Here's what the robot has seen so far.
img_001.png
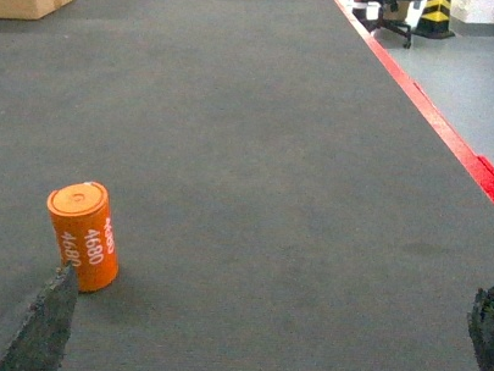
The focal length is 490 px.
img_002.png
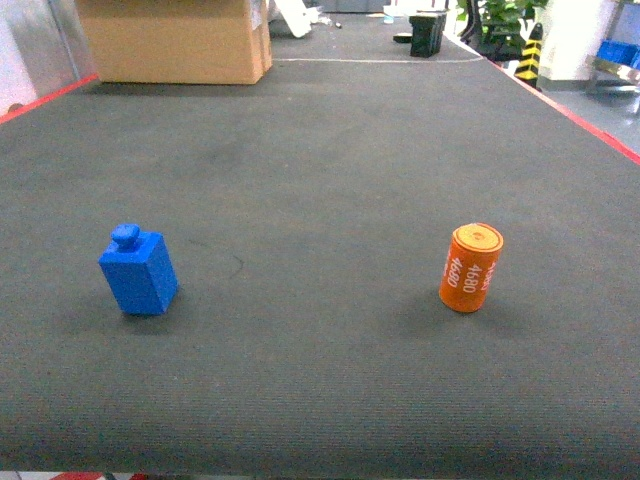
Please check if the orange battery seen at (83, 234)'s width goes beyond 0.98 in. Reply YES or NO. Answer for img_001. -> YES
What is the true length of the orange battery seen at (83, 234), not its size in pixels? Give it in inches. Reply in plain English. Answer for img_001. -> Physically, the orange battery seen at (83, 234) is about 3.5 in in length.
